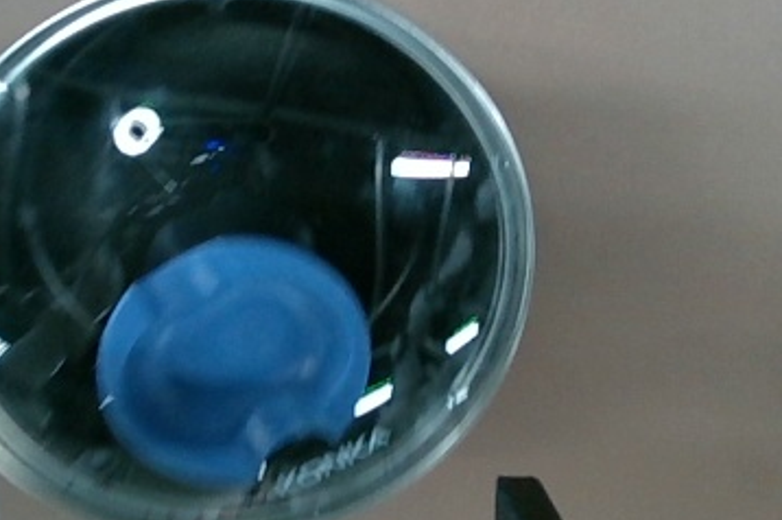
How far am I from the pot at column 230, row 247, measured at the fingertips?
That's about 0.064 m.
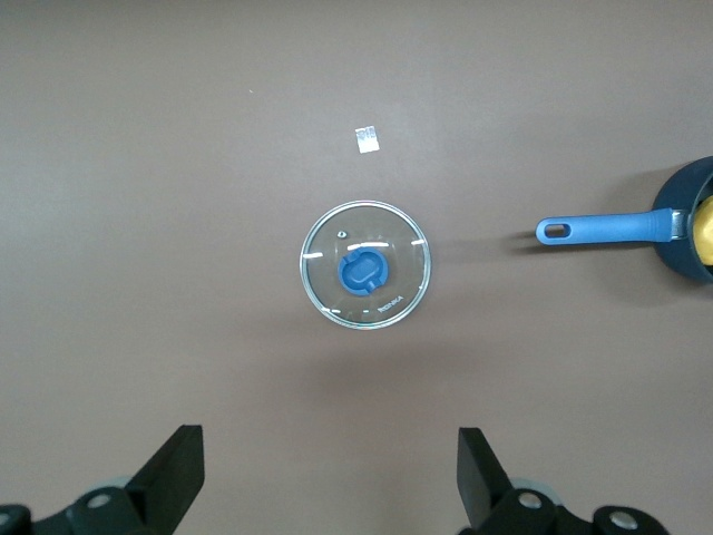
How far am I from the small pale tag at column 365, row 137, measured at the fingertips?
That's about 0.450 m.
